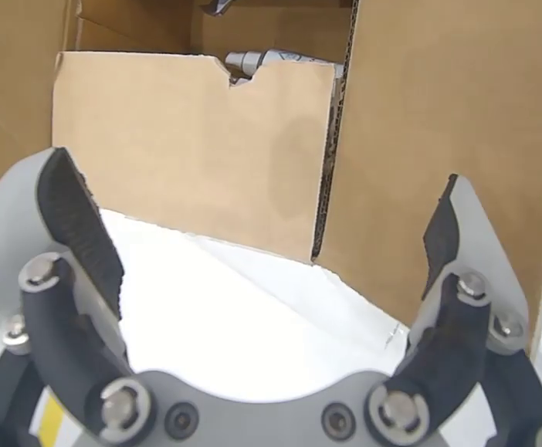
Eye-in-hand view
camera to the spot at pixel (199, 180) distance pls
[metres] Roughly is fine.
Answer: It's 0.25m away.
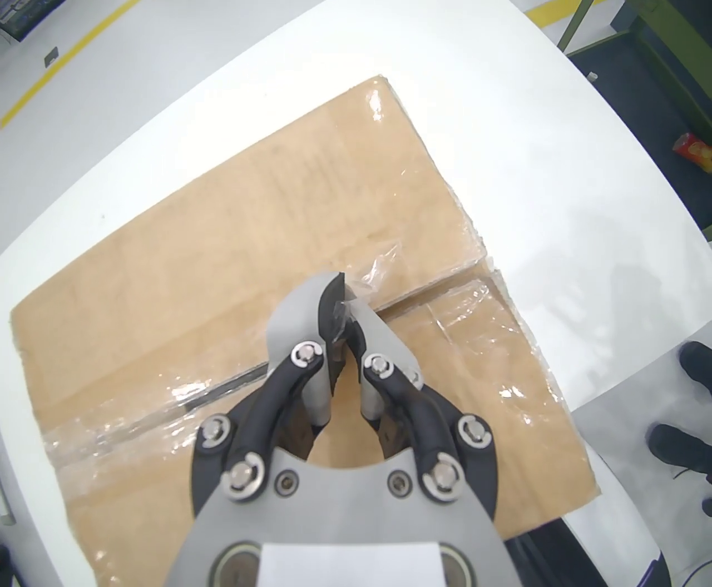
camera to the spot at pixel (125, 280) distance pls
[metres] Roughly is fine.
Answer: It's 0.16m away.
